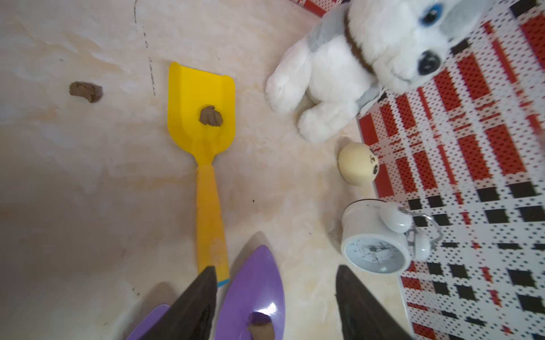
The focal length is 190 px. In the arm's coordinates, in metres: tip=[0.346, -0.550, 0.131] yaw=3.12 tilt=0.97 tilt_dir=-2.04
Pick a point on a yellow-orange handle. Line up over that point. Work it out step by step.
Yellow-orange handle: at (211, 235)
Spot straight below the gripper: (222, 264)
Offset right in the picture ≈ -0.010 m
Offset up in the picture ≈ 0.022 m
Picture right, in the arm's axes = (cos(yaw), sin(yaw)) = (cos(3.12), sin(3.12)) = (-1.000, 0.022)
Picture up, in the arm's axes = (-sin(yaw), cos(yaw)) = (-0.022, -1.000)
Move = offset right × picture right + offset up × picture up = -0.010 × (-1.000, 0.022) + 0.022 × (-0.022, -1.000) = (0.010, -0.022) m
New position = tip + move = (0.346, -0.550) + (0.010, -0.022) = (0.356, -0.572) m
Distance to move = √(0.010² + (-0.022)²) = 0.024 m
Lined up already (within 0.02 m)? 0.024 ≥ 0.02, so no
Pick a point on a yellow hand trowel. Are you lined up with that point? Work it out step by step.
Yellow hand trowel: at (197, 89)
Spot straight below the gripper: (222, 264)
Offset right in the picture ≈ -0.040 m
Offset up in the picture ≈ 0.163 m
Picture right, in the arm's axes = (cos(yaw), sin(yaw)) = (cos(3.12), sin(3.12)) = (-1.000, 0.022)
Picture up, in the arm's axes = (-sin(yaw), cos(yaw)) = (-0.022, -1.000)
Move = offset right × picture right + offset up × picture up = -0.040 × (-1.000, 0.022) + 0.163 × (-0.022, -1.000) = (0.036, -0.164) m
New position = tip + move = (0.346, -0.550) + (0.036, -0.164) = (0.382, -0.714) m
Distance to move = √(0.036² + (-0.164)²) = 0.168 m
Lined up (within 0.02 m)? 0.168 ≥ 0.02, so no
